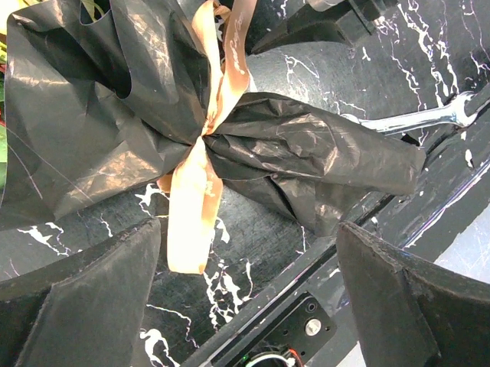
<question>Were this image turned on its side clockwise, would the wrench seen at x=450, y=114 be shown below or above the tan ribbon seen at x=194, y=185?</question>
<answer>below</answer>
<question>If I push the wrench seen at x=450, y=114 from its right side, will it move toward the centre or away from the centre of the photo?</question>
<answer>toward the centre</answer>
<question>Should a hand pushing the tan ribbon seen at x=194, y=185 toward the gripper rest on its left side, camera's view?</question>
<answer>yes</answer>
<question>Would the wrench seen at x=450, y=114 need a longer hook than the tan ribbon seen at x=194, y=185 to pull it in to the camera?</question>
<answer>yes</answer>
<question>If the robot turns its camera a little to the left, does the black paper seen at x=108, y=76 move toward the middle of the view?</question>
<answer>yes</answer>
